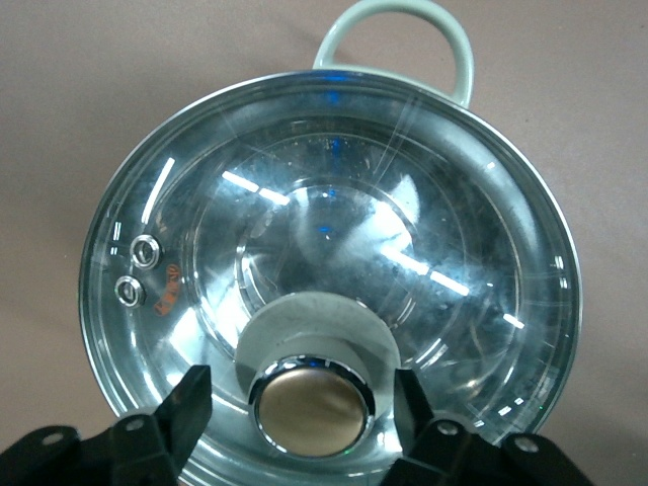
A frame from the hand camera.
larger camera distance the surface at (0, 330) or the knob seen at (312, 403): the surface at (0, 330)
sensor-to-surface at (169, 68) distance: 286 mm
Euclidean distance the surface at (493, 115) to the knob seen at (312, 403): 250 mm
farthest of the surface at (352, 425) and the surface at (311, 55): the surface at (311, 55)
